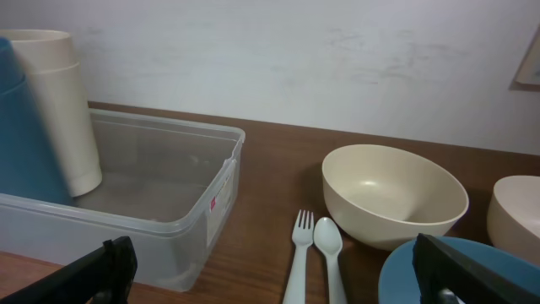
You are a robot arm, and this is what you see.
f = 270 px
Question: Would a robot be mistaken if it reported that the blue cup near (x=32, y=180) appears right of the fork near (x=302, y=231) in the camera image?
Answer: Yes.

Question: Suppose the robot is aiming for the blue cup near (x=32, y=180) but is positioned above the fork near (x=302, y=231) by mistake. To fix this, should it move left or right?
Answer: Left.

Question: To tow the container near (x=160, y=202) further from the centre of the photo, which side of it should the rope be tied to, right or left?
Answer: Left.

